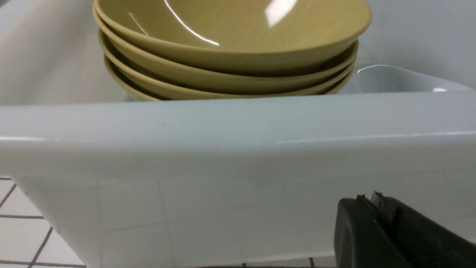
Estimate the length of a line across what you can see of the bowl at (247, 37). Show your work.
Actual size ≈ 15.3 cm
Edges: (122, 38), (356, 38)
Apparent size = 356 − 122 = 234 px
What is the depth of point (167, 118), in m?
0.122
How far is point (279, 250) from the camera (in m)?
0.207
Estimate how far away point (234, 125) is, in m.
0.121
